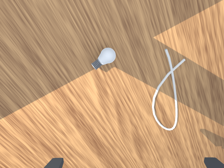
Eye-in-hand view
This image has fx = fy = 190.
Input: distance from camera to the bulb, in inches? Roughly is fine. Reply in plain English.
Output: Depth: 12 in.
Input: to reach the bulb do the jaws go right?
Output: No
